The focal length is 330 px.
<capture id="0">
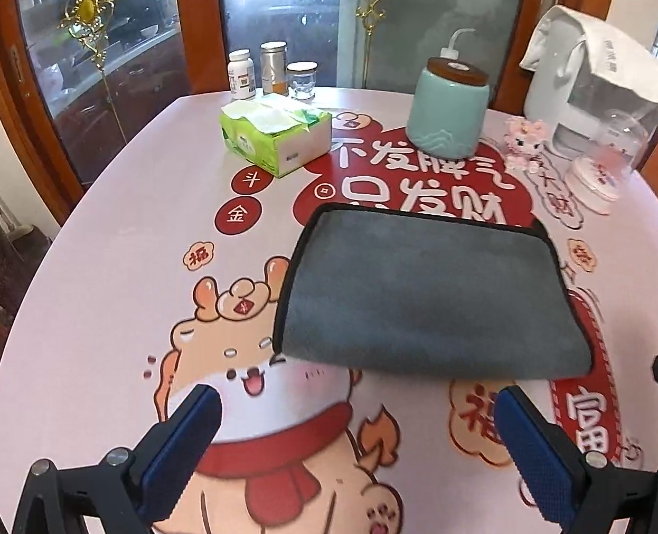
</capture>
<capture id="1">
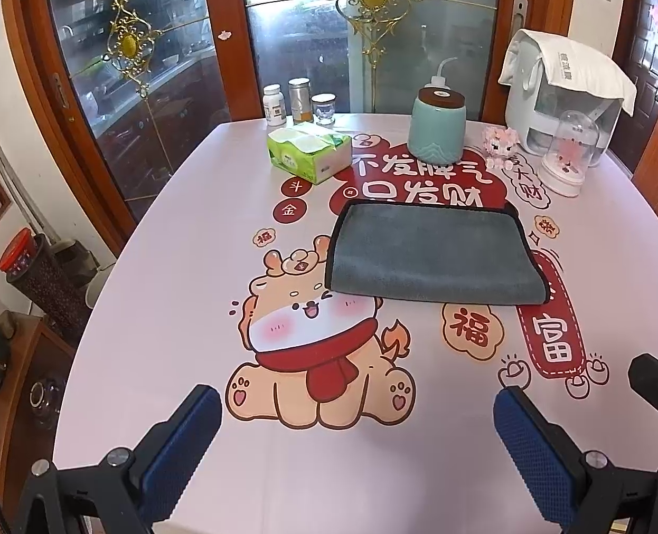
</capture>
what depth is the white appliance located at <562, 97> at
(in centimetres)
50.3 centimeters
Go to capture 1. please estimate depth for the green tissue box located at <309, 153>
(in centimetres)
53.0 centimeters
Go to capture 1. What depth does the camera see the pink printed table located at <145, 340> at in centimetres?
39.2 centimeters
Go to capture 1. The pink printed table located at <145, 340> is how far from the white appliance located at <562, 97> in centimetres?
90.2 centimeters
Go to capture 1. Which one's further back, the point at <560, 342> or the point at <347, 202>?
the point at <347, 202>
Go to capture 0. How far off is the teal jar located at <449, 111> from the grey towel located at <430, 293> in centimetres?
26.1 centimeters
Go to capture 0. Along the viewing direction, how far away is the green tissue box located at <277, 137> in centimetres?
36.6 centimeters
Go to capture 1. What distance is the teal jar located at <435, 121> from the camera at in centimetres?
52.4 centimeters
